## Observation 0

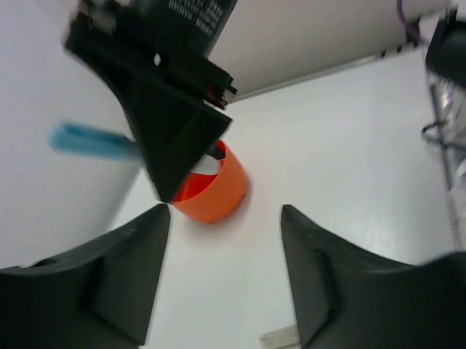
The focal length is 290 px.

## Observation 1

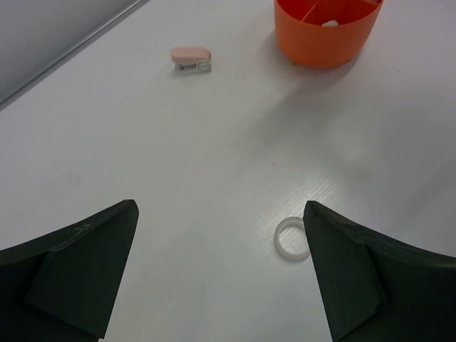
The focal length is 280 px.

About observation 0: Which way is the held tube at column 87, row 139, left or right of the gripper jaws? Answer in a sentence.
The held tube at column 87, row 139 lies to the gripper's left.
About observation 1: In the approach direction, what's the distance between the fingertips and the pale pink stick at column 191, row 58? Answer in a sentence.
For the fingertips to be even with the pale pink stick at column 191, row 58, the arm must advance 34.7 cm.
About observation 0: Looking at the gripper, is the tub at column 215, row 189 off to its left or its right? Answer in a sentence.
The side of the gripper that the tub at column 215, row 189 is on is the left.
